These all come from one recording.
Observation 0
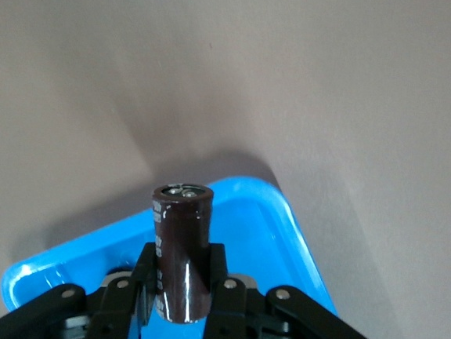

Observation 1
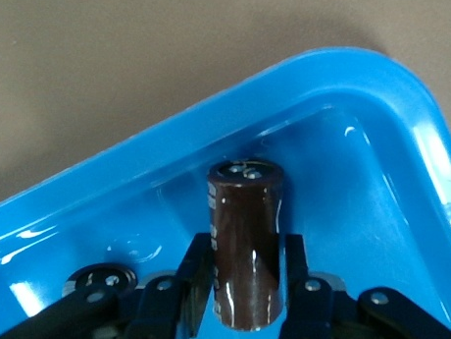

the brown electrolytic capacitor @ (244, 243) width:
25 millimeters
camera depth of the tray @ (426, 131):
121 millimeters
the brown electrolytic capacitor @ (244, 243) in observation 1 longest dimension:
63 millimeters
